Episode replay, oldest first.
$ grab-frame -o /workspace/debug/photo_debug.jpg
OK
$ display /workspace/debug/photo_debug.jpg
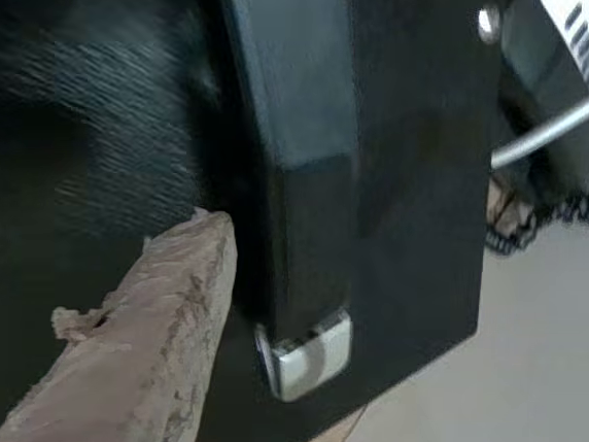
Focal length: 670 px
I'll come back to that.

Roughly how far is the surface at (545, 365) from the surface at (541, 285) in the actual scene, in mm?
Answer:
Around 59mm.
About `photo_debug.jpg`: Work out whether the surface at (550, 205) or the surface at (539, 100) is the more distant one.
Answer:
The surface at (550, 205).
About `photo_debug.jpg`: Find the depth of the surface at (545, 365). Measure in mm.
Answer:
Around 436mm.
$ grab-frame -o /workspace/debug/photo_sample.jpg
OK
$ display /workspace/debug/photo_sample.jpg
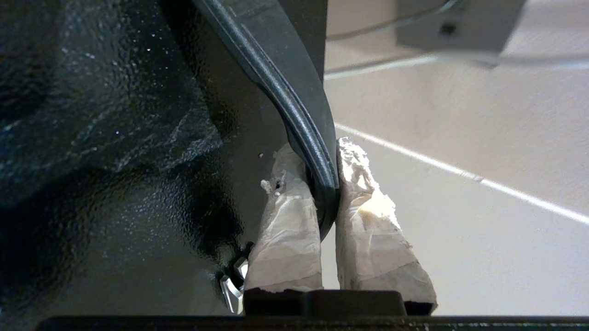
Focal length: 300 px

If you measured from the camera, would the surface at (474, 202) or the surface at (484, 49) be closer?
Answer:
The surface at (484, 49).
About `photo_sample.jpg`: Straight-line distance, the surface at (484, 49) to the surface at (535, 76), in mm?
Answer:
Around 50mm.
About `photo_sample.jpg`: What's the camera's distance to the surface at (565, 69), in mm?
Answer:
Around 236mm.
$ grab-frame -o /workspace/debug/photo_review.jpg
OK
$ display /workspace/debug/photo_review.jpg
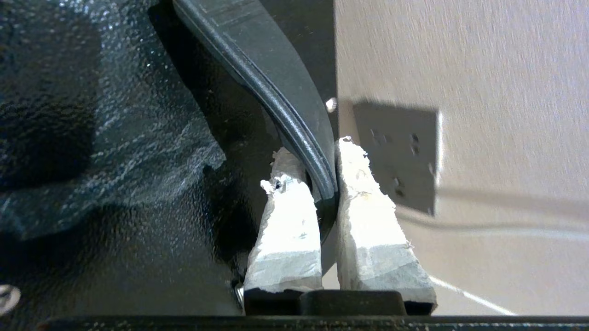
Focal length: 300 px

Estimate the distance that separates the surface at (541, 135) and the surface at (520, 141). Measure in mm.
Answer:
Around 16mm.
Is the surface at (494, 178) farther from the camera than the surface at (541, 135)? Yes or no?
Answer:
Yes.
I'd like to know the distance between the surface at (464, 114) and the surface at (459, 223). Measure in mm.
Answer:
Around 172mm.
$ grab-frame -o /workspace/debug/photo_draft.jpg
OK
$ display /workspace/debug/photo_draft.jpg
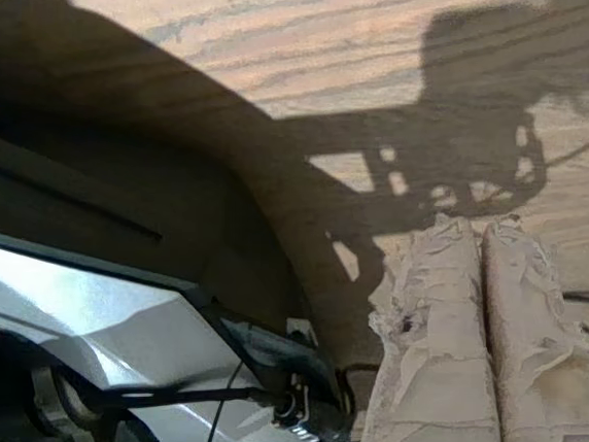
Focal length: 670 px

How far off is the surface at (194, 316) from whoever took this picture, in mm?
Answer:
Around 440mm.
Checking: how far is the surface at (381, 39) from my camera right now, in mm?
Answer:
Around 557mm.
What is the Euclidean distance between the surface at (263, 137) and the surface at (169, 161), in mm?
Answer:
Around 84mm.
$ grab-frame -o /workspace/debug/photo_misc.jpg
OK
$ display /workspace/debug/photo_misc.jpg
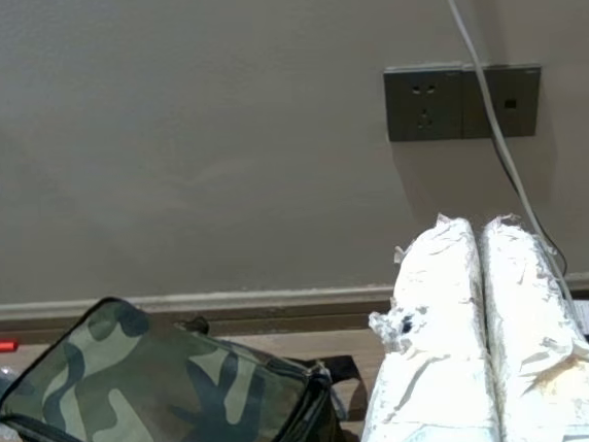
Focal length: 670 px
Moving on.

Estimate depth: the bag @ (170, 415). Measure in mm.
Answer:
Around 702mm.
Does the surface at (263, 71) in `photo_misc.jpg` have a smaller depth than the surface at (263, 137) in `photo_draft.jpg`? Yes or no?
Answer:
No.
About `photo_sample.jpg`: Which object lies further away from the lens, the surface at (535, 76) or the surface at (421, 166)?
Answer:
The surface at (421, 166).
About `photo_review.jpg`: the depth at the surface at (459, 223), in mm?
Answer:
Around 380mm.
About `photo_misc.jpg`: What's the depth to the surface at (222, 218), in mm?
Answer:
Around 907mm.
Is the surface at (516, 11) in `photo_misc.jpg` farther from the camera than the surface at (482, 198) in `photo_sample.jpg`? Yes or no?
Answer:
Yes.
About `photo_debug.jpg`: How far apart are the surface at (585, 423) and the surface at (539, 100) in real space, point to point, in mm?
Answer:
Around 214mm.
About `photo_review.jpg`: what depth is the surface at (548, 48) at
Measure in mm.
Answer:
Around 202mm.
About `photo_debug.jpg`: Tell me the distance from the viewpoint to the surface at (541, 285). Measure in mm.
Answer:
Around 460mm.
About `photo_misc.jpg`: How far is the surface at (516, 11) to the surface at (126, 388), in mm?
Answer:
Around 572mm.
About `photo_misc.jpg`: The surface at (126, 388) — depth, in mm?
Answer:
Around 735mm.
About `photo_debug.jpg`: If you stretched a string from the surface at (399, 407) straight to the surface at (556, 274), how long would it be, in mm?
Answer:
Around 157mm.
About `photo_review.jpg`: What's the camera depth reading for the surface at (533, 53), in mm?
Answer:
Around 208mm.
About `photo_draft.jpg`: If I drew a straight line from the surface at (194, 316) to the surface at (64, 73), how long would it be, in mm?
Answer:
Around 261mm.
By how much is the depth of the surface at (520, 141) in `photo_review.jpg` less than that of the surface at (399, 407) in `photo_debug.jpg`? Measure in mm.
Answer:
235mm.
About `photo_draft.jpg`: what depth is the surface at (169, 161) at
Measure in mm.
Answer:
Around 602mm.
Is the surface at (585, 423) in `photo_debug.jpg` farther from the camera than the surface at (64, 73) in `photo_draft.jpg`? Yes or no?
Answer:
No.
